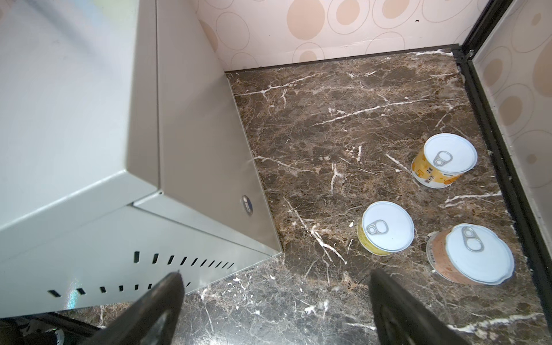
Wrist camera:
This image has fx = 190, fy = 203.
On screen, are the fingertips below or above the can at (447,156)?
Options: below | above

below

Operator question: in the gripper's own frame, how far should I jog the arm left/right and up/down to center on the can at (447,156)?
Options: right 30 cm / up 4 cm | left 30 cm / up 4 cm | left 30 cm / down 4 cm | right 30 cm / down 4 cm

right 30 cm / down 4 cm

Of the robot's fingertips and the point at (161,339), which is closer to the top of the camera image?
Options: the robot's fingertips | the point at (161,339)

the robot's fingertips

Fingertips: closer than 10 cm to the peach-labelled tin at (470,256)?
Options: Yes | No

No

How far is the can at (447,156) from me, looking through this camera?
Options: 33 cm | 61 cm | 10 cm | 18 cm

33 cm

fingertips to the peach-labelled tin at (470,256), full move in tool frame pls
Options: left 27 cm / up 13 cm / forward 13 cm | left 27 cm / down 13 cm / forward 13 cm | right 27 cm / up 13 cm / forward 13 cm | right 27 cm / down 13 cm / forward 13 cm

right 27 cm / down 13 cm / forward 13 cm

